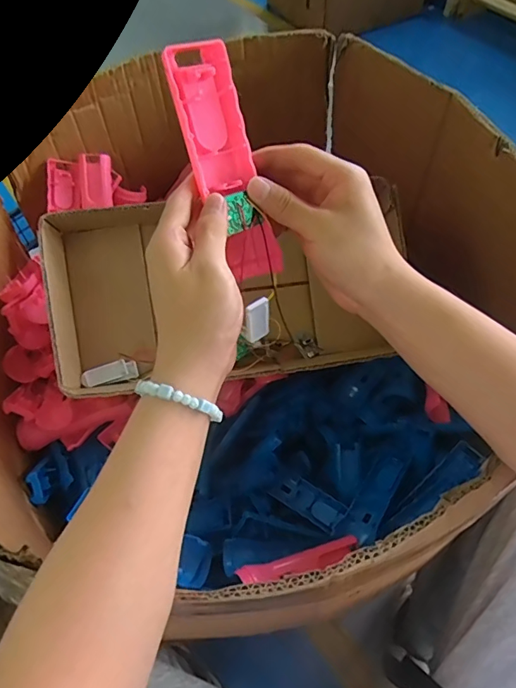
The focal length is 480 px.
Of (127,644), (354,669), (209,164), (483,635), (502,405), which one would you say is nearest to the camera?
(127,644)

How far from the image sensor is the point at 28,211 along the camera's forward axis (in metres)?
0.68

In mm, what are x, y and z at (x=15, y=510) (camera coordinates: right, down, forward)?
(-265, 182, 523)

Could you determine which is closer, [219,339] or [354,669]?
[219,339]

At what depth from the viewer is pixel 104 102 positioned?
66.1 centimetres

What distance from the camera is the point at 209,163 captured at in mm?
335

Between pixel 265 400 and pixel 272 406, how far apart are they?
17 millimetres

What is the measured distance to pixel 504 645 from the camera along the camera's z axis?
1.388ft

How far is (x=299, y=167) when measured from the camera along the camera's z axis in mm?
334

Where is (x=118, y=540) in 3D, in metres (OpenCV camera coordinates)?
(-0.074, 0.105, 0.253)

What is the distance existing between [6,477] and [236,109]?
1.548ft

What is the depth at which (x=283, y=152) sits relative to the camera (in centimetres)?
33.2

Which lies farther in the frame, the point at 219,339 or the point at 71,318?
the point at 71,318

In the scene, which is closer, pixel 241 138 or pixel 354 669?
pixel 241 138

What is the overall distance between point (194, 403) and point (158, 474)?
45 mm

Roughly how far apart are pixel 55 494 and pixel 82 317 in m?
0.23

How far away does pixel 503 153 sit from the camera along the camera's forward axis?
0.51 m

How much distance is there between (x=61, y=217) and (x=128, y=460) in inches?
15.76

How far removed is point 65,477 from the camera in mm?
607

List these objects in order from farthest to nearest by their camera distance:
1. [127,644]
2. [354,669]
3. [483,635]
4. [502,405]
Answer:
[354,669] > [483,635] > [502,405] > [127,644]

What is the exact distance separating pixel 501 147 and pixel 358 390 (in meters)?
0.38

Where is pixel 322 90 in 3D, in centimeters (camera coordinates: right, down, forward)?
(10.0, -38.9, 73.4)

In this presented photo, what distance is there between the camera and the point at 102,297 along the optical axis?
632 mm
